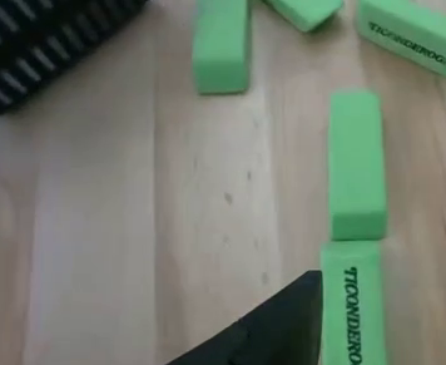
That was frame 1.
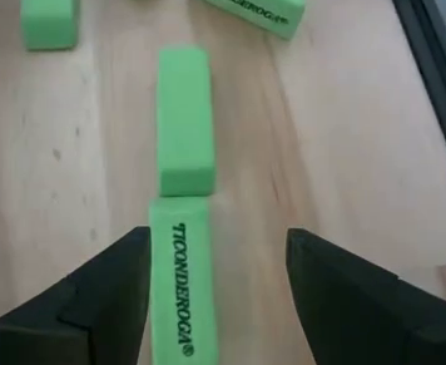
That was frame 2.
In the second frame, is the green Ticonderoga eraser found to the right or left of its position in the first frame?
Left.
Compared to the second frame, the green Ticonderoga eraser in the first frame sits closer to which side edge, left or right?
Right.
